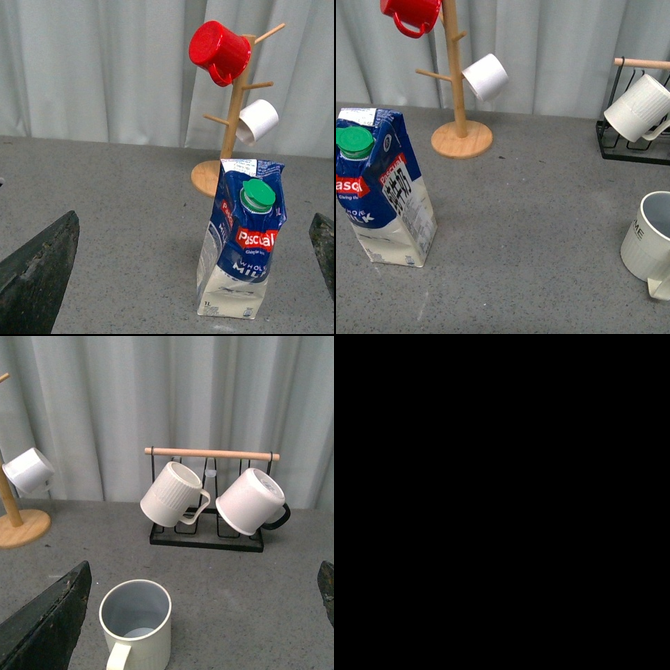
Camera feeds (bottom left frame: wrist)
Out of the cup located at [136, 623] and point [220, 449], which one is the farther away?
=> Point [220, 449]
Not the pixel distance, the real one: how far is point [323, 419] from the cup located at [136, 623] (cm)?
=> 53.5 cm
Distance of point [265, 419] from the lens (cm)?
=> 57.8 cm
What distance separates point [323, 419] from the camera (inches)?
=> 22.3 in
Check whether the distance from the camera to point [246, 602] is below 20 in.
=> Yes
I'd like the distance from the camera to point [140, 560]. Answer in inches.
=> 20.5 in
